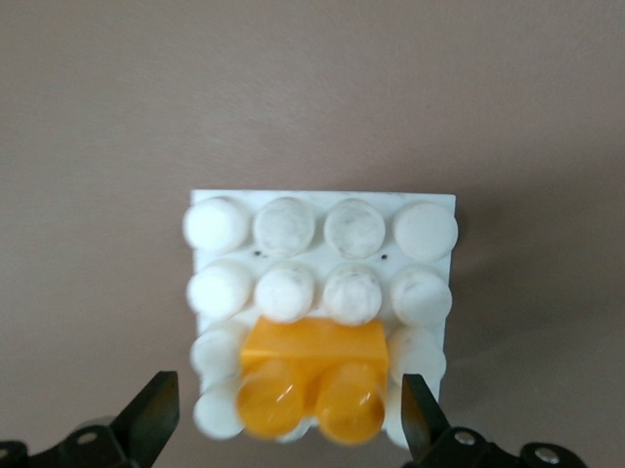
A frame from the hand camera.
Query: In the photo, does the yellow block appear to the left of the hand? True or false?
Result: false
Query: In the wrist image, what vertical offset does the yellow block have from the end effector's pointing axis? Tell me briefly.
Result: The yellow block is 0.011 metres up.
